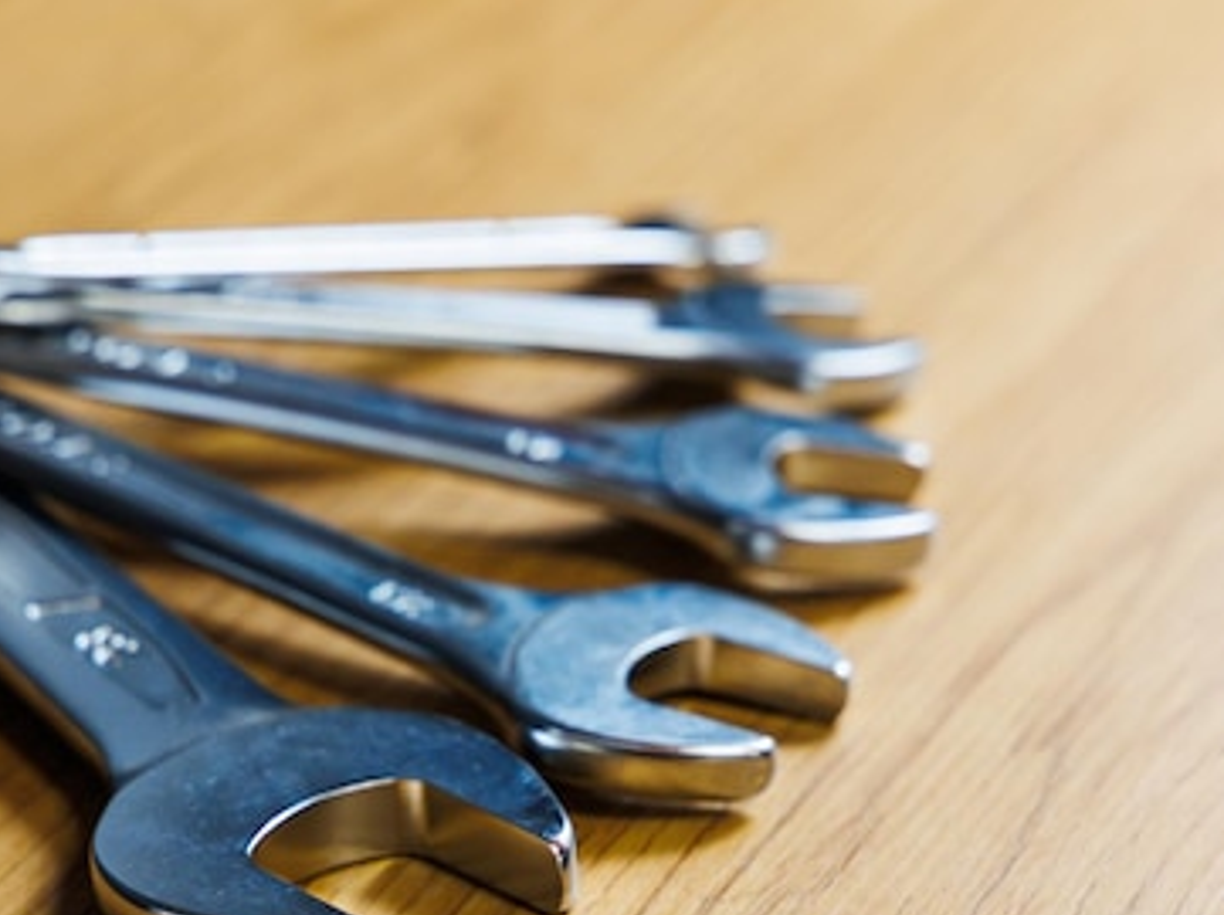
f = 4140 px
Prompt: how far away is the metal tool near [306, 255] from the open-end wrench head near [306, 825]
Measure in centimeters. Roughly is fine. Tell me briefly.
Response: It's about 9cm.

